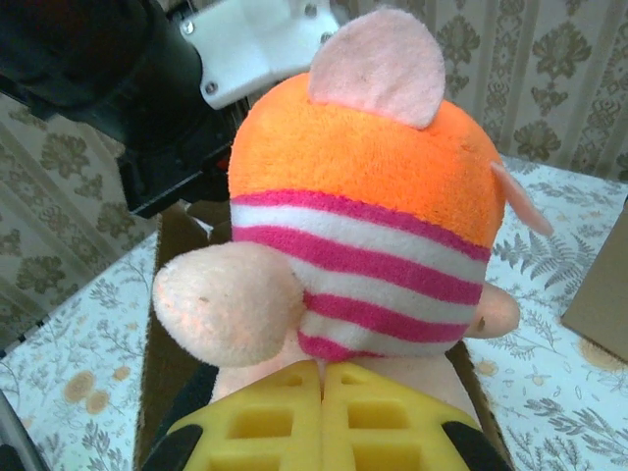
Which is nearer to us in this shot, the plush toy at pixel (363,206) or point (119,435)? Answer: The plush toy at pixel (363,206).
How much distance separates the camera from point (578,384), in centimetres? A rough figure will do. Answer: ~37 centimetres.
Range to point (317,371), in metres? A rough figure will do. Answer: ~0.08 metres.
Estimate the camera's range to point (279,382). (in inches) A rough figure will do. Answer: ~3 inches.
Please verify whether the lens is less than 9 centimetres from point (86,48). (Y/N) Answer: N.
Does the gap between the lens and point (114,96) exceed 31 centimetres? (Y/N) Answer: N.
